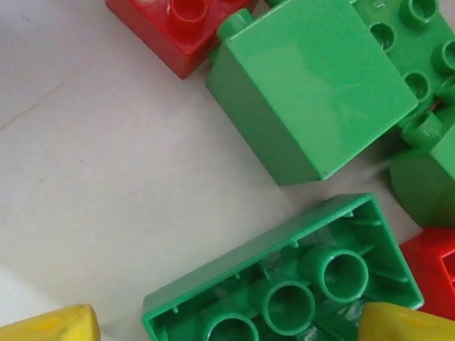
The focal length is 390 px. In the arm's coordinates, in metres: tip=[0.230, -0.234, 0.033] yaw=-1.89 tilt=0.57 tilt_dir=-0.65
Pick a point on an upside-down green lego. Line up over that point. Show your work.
Upside-down green lego: pixel (286, 307)
Going straight down, the gripper lands at: (227, 323)
Error right in the image ≈ 0.016 m
Error up in the image ≈ 0.002 m
Image right, in the arm's axes = (cos(yaw), sin(yaw)) = (cos(-1.89), sin(-1.89)) = (-0.314, -0.949)
Image up, in the arm's axes = (-sin(yaw), cos(yaw)) = (0.949, -0.314)
Move = error right × image right + error up × image up = 0.016 × (-0.314, -0.949) + 0.002 × (0.949, -0.314) = (-0.003, -0.016) m
Goal = tip + move = (0.230, -0.234) + (-0.003, -0.016) = (0.227, -0.250) m
Length of the move = √((-0.003)² + (-0.016)²) = 0.016 m
Lined up already (within 0.02 m)? 0.016 < 0.02, so yes
